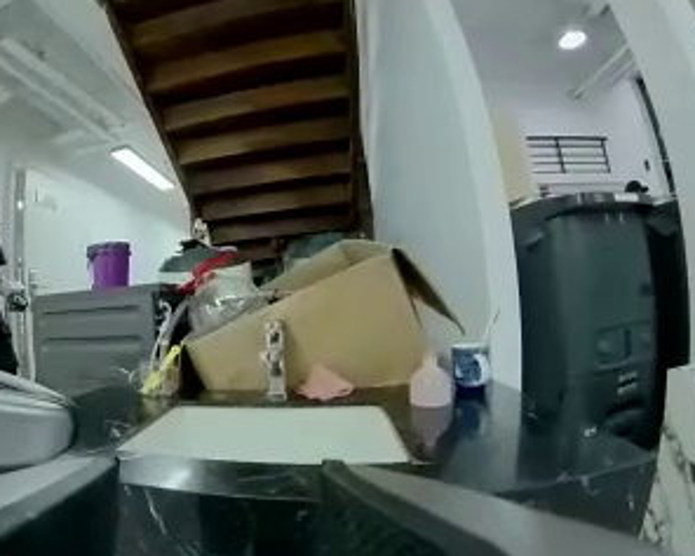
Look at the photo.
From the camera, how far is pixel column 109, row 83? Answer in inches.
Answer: roughly 79.7 in
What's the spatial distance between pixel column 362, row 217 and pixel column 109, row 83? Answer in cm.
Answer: roughly 222.1 cm
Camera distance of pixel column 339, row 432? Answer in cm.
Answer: roughly 55.1 cm
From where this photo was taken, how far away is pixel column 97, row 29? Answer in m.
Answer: roughly 1.376 m
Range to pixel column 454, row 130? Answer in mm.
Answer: roughly 1178 mm
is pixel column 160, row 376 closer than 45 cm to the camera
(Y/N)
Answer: N
